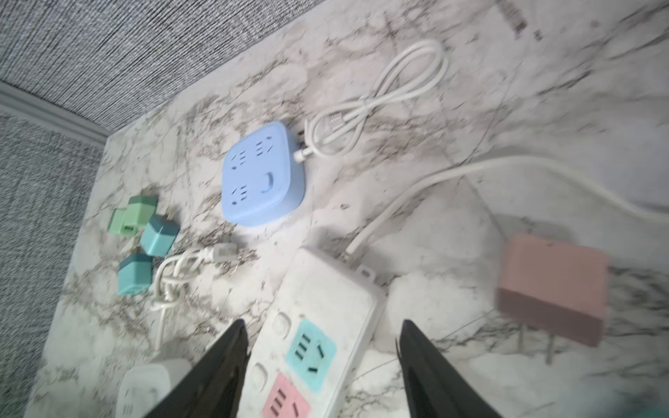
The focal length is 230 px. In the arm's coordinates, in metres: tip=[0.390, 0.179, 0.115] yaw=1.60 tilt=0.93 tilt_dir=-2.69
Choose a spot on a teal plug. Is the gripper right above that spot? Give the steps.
Teal plug: pixel (159, 235)
Where the gripper would land: (392, 318)
Offset right in the picture ≈ -0.314 m
Offset up in the picture ≈ 0.086 m
Picture right, in the arm's axes = (cos(yaw), sin(yaw)) = (cos(1.60), sin(1.60)) = (-0.029, 1.000)
Picture up, in the arm's axes = (-sin(yaw), cos(yaw)) = (-1.000, -0.029)
Move = offset right × picture right + offset up × picture up = -0.314 × (-0.029, 1.000) + 0.086 × (-1.000, -0.029) = (-0.077, -0.316) m
Goal = tip + move = (0.390, 0.179) + (-0.077, -0.316) = (0.313, -0.137) m
Length of the move = √((-0.077)² + (-0.316)²) = 0.325 m
Lined up (within 0.02 m)? 0.325 ≥ 0.02, so no
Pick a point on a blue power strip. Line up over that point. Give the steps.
Blue power strip: pixel (263, 176)
Where the gripper would land: (392, 318)
Offset right in the picture ≈ -0.112 m
Offset up in the picture ≈ 0.122 m
Picture right, in the arm's axes = (cos(yaw), sin(yaw)) = (cos(1.60), sin(1.60)) = (-0.029, 1.000)
Picture up, in the arm's axes = (-sin(yaw), cos(yaw)) = (-1.000, -0.029)
Move = offset right × picture right + offset up × picture up = -0.112 × (-0.029, 1.000) + 0.122 × (-1.000, -0.029) = (-0.119, -0.116) m
Goal = tip + move = (0.390, 0.179) + (-0.119, -0.116) = (0.271, 0.063) m
Length of the move = √((-0.119)² + (-0.116)²) = 0.166 m
Lined up before the move (within 0.02 m)? 0.166 ≥ 0.02, so no
